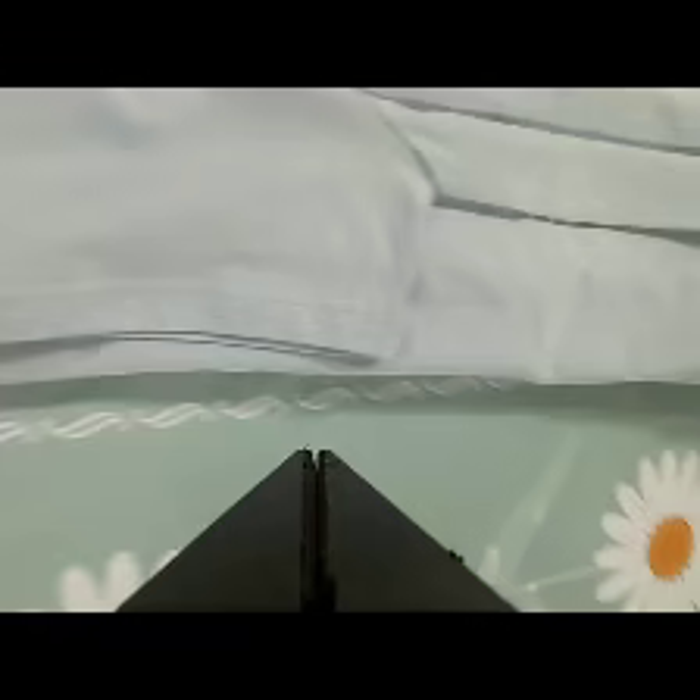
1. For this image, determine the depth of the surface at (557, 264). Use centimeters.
38.7 centimeters
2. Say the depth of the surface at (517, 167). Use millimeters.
370 millimeters
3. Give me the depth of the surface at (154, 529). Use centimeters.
30.6 centimeters
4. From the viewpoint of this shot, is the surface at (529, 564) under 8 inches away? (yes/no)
no
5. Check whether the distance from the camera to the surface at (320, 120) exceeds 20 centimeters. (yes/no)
yes
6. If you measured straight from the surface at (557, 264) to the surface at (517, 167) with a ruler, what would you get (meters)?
0.055 meters
